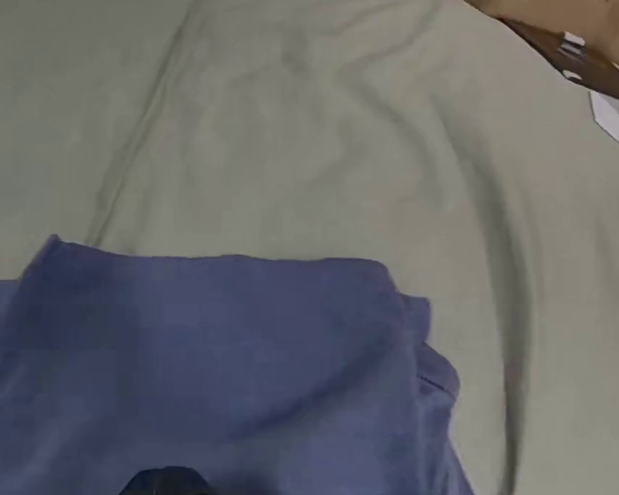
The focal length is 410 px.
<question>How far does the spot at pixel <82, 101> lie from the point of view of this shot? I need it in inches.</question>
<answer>10.7 inches</answer>
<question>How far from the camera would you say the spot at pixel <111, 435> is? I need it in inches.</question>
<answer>5.3 inches</answer>
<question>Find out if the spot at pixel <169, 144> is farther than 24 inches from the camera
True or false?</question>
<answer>False</answer>
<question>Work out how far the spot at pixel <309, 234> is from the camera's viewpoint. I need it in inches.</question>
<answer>8.9 inches</answer>
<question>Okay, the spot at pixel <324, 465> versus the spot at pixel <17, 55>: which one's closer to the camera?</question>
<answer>The spot at pixel <324, 465></answer>
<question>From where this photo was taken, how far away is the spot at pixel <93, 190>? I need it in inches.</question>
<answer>8.7 inches</answer>
